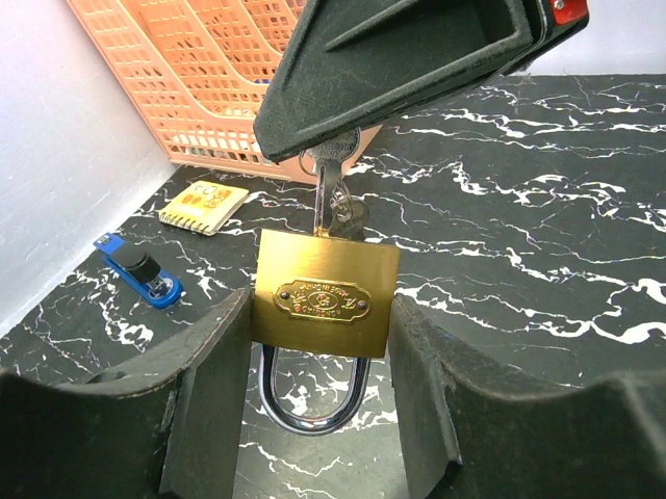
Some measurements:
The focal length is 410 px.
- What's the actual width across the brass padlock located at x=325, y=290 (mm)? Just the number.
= 45
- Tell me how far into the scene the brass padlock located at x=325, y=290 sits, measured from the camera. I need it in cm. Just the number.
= 13.5
